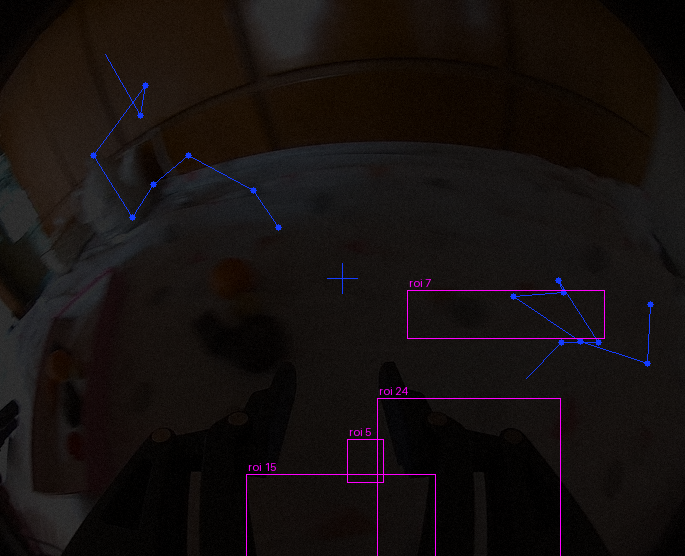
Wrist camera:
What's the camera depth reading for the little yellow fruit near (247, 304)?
I'd estimate 0.200 m.
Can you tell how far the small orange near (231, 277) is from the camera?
Depth: 0.209 m.
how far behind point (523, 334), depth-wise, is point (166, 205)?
My estimate is 0.259 m.
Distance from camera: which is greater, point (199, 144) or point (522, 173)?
Point (199, 144), by depth.
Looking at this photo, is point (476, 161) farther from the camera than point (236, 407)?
yes
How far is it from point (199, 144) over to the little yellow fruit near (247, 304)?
Best guess: 0.402 m.
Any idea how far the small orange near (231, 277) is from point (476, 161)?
I get 0.361 m.
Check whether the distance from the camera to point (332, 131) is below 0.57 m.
yes
